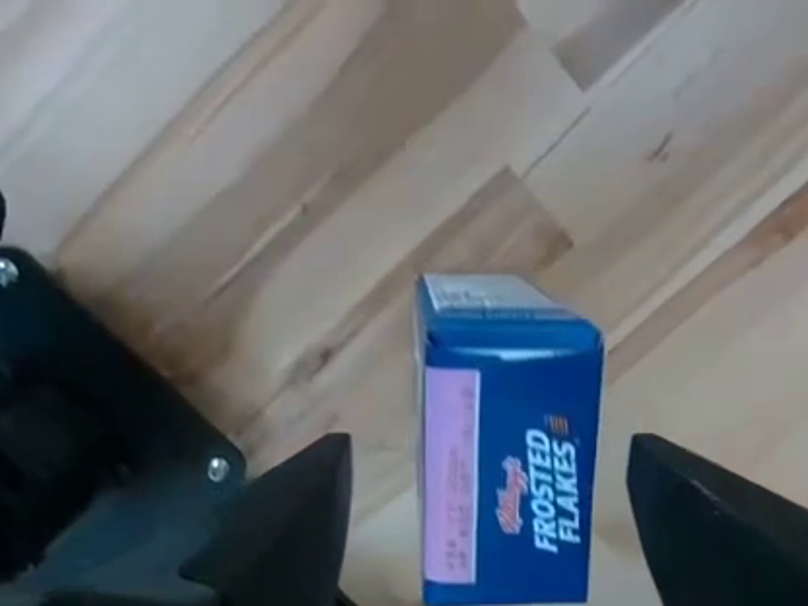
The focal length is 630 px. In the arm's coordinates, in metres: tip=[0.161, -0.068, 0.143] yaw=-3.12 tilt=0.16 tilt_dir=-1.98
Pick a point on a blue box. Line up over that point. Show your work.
Blue box: pixel (509, 445)
Where the gripper would land: (475, 408)
Gap right in the picture ≈ 0.008 m
Gap up in the picture ≈ -0.009 m
Picture right, in the arm's axes = (cos(yaw), sin(yaw)) = (cos(-3.12), sin(-3.12)) = (-1.000, -0.022)
Picture up, in the arm's axes = (-sin(yaw), cos(yaw)) = (0.022, -1.000)
Move = gap right × picture right + gap up × picture up = 0.008 × (-1.000, -0.022) + (-0.009) × (0.022, -1.000) = (-0.008, 0.009) m
Goal = tip + move = (0.161, -0.068) + (-0.008, 0.009) = (0.153, -0.059) m
Length of the move = √((-0.008)² + 0.009²) = 0.012 m
Already lined up (within 0.02 m)? 0.012 < 0.02, so yes
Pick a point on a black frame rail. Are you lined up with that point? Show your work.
Black frame rail: pixel (47, 389)
Where the gripper would land: (475, 408)
Gap right in the picture ≈ -0.150 m
Gap up in the picture ≈ -0.018 m (as if seen from straight overhead; perspective puts the point's pixel above the landing spot)
Picture right, in the arm's axes = (cos(yaw), sin(yaw)) = (cos(-3.12), sin(-3.12)) = (-1.000, -0.022)
Picture up, in the arm's axes = (-sin(yaw), cos(yaw)) = (0.022, -1.000)
Move = gap right × picture right + gap up × picture up = -0.150 × (-1.000, -0.022) + (-0.018) × (0.022, -1.000) = (0.150, 0.021) m
Goal = tip + move = (0.161, -0.068) + (0.150, 0.021) = (0.311, -0.047) m
Length of the move = √(0.150² + 0.021²) = 0.151 m
Lined up (within 0.02 m)? 0.151 ≥ 0.02, so no
